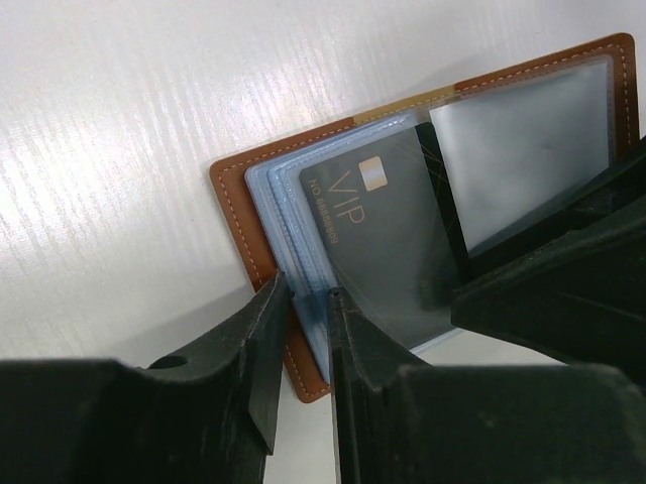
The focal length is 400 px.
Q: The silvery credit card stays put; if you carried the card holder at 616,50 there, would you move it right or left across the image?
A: left
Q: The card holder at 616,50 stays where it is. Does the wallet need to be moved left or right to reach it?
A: right
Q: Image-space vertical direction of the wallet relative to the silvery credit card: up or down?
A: up
